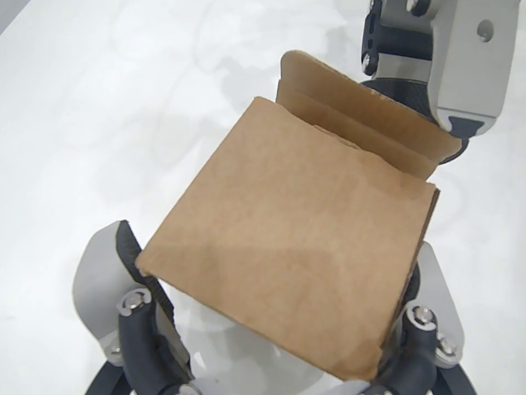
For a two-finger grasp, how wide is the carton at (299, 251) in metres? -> 0.083 meters
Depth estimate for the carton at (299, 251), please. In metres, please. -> 0.086 meters
